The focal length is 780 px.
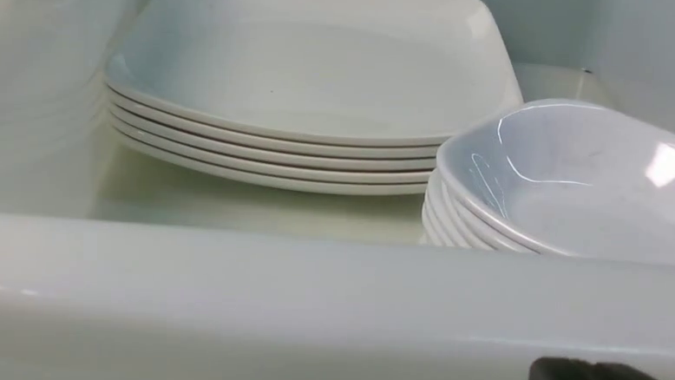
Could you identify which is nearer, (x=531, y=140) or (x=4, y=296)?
(x=4, y=296)

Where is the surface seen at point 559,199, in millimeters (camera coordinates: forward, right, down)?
(335, 93, 4)

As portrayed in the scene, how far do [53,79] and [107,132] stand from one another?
7.8cm

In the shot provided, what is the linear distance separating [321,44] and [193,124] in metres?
0.162

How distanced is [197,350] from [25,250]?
39 millimetres

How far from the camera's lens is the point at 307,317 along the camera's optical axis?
0.135m

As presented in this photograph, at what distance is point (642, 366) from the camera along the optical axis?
13.2 cm

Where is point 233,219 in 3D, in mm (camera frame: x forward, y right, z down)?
(412, -55, 15)

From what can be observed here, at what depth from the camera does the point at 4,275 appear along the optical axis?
138 millimetres

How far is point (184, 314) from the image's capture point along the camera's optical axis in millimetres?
135

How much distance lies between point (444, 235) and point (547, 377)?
205mm

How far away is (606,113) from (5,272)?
29.2cm

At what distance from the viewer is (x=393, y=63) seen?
1.713 ft

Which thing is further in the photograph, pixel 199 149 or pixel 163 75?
pixel 163 75

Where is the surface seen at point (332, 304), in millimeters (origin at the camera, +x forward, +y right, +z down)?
(138, -1, 20)

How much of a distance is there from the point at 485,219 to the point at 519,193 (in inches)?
1.90

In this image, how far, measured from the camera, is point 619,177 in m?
0.347

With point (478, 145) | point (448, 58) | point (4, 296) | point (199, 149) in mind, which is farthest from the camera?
point (448, 58)

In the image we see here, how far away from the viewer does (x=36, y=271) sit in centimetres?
13.9

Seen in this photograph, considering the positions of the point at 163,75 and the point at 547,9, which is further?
the point at 547,9

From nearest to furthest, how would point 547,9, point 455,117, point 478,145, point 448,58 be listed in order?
point 478,145 → point 455,117 → point 448,58 → point 547,9

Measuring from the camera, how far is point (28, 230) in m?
0.149

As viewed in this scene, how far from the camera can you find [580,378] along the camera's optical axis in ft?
0.350
